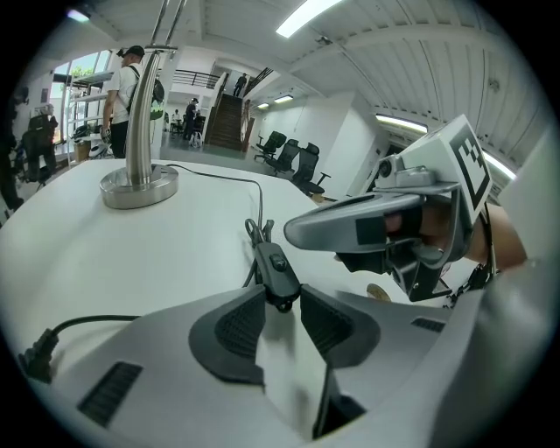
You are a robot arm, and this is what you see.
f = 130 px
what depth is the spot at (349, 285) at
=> approximately 17 cm
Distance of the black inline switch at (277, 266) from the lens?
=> approximately 11 cm
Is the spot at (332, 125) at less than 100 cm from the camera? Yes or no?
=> no
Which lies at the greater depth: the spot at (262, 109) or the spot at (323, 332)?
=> the spot at (262, 109)
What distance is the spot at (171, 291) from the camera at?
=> approximately 9 cm
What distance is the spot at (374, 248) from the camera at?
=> approximately 8 cm
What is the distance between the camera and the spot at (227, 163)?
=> approximately 300 cm
